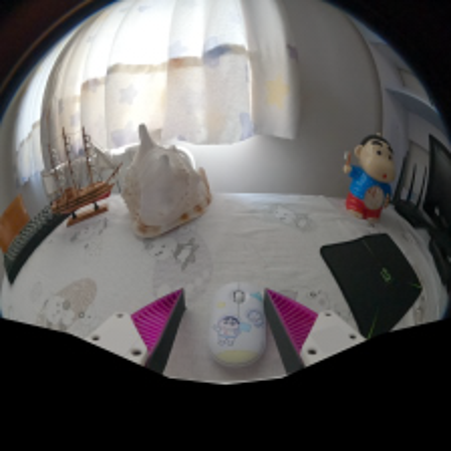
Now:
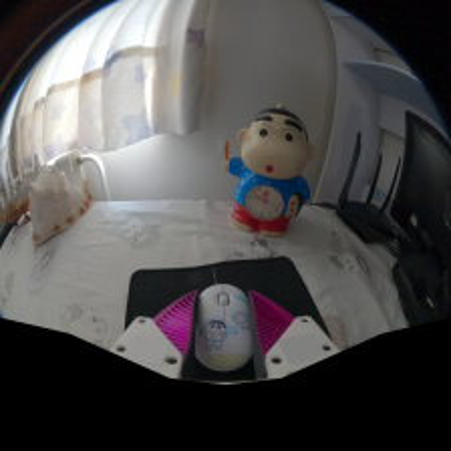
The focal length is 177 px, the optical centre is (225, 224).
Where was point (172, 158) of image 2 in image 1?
[265, 158]
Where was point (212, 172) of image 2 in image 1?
[299, 173]
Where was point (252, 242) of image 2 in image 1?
[368, 224]
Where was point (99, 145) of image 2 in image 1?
[199, 137]
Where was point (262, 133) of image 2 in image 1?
[378, 153]
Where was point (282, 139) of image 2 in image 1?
[387, 158]
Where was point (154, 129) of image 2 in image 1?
[253, 130]
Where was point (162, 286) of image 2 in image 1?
[344, 255]
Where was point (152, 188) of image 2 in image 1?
[241, 186]
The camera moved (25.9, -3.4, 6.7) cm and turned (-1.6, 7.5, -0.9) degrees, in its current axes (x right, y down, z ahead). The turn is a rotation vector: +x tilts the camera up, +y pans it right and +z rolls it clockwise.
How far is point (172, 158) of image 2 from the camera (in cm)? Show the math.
Match in image 1: (265, 158)
Lens distortion: too large to triangulate
Depth ≈ 56.1 cm
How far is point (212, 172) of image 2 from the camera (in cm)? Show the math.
Match in image 1: (299, 173)
Lens distortion: too large to triangulate
Depth ≈ 60.3 cm
